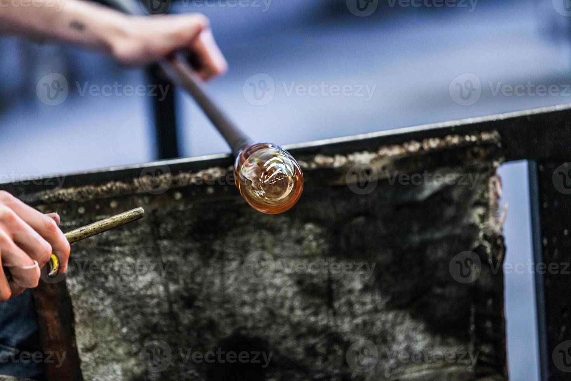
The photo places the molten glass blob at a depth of 47 centimeters.
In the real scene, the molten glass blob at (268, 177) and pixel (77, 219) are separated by 33 centimeters, point to point.
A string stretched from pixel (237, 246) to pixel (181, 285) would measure 10 centimeters.
